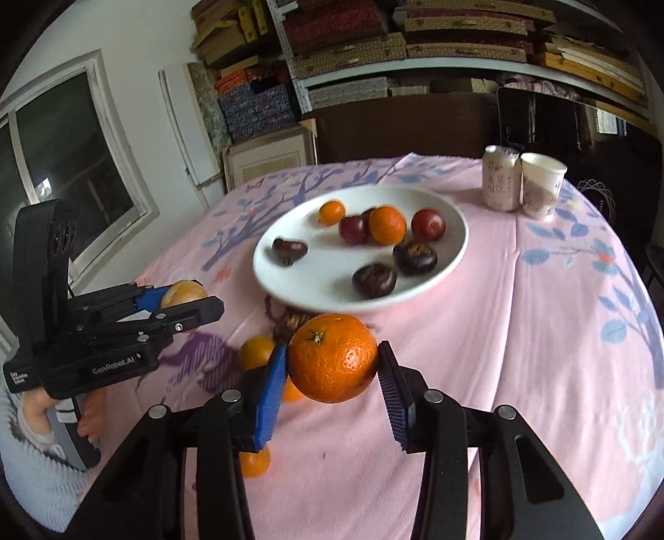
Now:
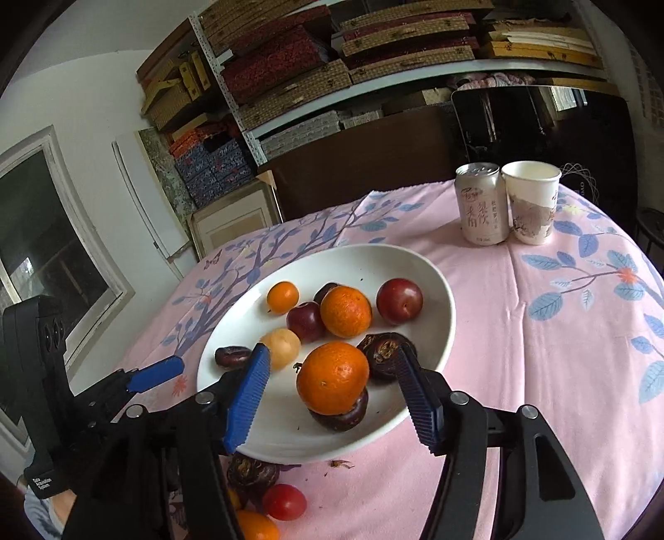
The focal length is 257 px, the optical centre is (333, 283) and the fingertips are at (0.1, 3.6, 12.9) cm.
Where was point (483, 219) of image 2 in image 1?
[499, 188]
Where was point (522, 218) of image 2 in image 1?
[529, 195]
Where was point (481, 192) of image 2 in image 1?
[501, 167]
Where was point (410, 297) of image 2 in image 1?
[437, 222]
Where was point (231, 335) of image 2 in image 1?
[285, 233]
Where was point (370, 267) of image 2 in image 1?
[408, 200]
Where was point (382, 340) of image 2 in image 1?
[414, 244]
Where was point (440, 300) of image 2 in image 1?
[458, 229]
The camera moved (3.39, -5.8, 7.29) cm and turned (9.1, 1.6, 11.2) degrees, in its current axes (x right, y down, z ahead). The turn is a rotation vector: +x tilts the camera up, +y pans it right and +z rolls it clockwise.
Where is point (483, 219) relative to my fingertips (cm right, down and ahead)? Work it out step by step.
Match in image 1: (499, 188)
Lens distortion: too large to triangulate
Estimated depth ≈ 24.8 cm
Right of the camera ≈ 17.0 cm
Down from the camera ≈ -7.3 cm
Offset = (right, down, depth) − fingertips = (17.0, -7.3, 24.8) − (0.1, 3.6, 12.9) = (16.9, -10.9, 11.9) cm
Between the fingers? no
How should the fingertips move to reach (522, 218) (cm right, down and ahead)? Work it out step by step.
Match in image 1: (529, 195)
Lens distortion: too large to triangulate
Estimated depth ≈ 22.2 cm
Right of the camera ≈ 21.0 cm
Down from the camera ≈ -7.2 cm
Offset = (right, down, depth) − fingertips = (21.0, -7.2, 22.2) − (0.1, 3.6, 12.9) = (20.9, -10.8, 9.3) cm
Between the fingers? no
